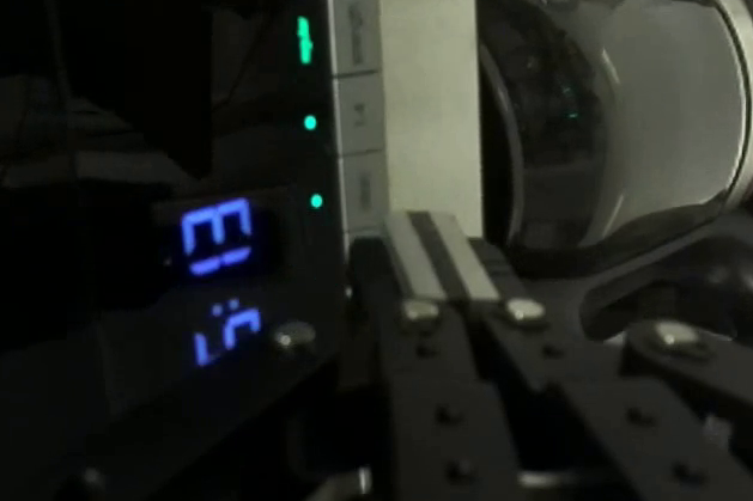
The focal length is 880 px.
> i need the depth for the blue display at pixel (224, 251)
16.8 cm
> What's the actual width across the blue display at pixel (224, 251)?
1.5 cm
